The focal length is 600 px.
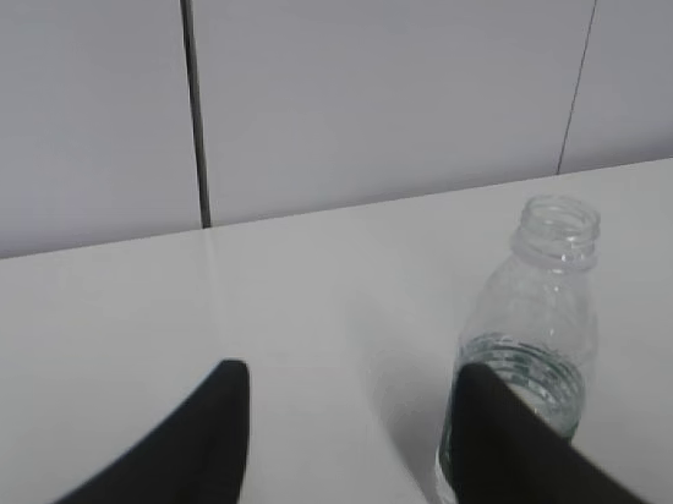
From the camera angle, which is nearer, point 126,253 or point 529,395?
point 529,395

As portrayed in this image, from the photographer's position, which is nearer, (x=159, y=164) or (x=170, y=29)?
(x=170, y=29)

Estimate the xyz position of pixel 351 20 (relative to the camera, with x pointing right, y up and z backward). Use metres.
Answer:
(0.013, 0.194, -0.497)

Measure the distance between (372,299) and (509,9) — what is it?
304mm

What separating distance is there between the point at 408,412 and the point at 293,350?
0.295 ft

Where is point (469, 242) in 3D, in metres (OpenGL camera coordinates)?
(0.118, 0.008, -0.533)

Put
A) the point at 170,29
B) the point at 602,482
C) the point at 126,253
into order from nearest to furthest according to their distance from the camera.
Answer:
the point at 602,482
the point at 170,29
the point at 126,253

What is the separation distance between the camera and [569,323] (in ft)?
0.80

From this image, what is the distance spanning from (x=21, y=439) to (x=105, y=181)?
228 millimetres

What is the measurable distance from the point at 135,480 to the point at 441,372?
12.88 inches

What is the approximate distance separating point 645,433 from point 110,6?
44.4cm

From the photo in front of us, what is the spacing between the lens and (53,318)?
426 millimetres

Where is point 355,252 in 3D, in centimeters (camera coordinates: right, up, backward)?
(1.6, 0.0, -51.3)

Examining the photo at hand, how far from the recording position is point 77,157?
1.572 ft

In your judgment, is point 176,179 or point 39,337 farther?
point 176,179

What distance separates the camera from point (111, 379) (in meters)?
0.38

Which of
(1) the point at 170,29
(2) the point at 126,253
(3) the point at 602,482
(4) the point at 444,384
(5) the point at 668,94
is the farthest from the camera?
(5) the point at 668,94

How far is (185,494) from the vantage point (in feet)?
0.25

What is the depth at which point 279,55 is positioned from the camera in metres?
0.49

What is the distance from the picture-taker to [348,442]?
33.8 centimetres

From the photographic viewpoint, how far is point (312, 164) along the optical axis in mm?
558

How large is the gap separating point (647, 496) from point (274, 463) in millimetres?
192

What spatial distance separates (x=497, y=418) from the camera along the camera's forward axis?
0.10m
